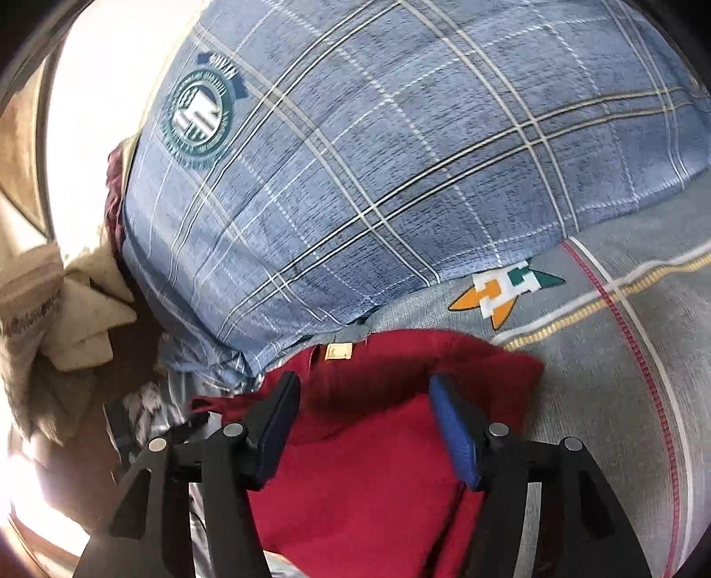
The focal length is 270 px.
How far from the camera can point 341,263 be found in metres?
0.29

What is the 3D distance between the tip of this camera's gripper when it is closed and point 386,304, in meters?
0.19

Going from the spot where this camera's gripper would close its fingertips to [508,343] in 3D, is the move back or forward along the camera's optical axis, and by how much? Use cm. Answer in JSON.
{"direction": "forward", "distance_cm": 4.4}

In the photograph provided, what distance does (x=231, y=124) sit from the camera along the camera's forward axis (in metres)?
0.22

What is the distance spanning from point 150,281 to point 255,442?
517mm

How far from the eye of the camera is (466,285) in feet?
0.81

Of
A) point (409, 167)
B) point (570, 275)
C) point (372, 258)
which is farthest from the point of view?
point (372, 258)

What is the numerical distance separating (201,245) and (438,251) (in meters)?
0.32

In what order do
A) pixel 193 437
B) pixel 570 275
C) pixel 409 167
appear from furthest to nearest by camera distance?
pixel 193 437
pixel 409 167
pixel 570 275

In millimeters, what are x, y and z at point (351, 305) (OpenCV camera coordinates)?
(-12, 9, 326)

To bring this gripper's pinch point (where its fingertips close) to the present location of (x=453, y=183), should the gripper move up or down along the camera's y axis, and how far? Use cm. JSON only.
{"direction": "up", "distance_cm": 13.2}

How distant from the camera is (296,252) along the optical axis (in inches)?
11.70

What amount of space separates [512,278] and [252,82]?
0.31 m

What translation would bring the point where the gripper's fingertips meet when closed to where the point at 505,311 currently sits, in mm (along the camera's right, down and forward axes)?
(113, -26, 68)

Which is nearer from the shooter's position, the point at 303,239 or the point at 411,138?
the point at 411,138

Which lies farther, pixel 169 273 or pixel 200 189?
pixel 169 273

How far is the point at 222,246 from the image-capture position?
0.33 metres

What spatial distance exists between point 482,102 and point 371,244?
17.0 centimetres

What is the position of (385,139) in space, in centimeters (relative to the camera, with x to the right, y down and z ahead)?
(2.0, -13.2, 20.1)

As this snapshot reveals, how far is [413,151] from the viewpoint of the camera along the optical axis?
0.20 m

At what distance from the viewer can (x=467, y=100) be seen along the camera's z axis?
15.9cm

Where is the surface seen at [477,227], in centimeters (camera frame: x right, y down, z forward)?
(10.4, -6.3, 22.4)

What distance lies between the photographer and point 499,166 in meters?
0.18

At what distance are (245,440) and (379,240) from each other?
22.0cm

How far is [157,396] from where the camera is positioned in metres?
0.45

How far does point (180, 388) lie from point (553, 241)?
2.079 feet

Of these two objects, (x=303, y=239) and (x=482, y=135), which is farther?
(x=303, y=239)
